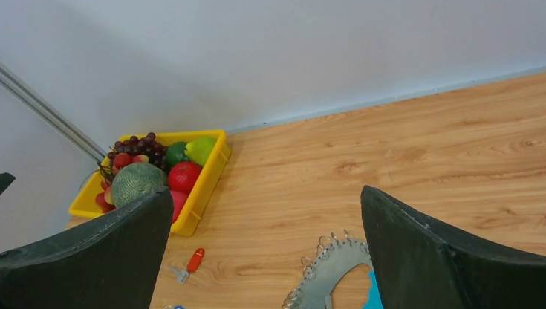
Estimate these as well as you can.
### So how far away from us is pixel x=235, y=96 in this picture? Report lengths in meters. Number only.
0.735

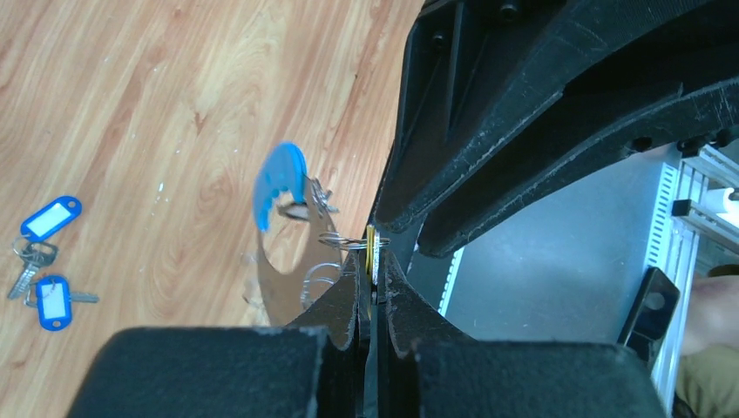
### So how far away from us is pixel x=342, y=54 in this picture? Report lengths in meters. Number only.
0.439

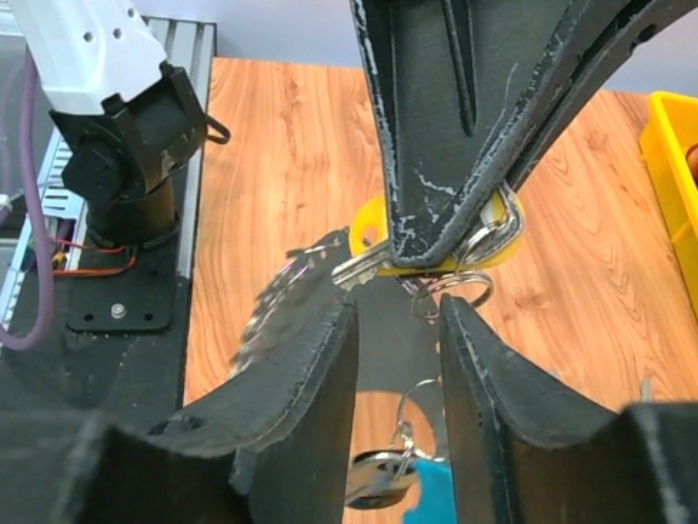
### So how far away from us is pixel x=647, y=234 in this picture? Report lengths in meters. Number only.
0.601

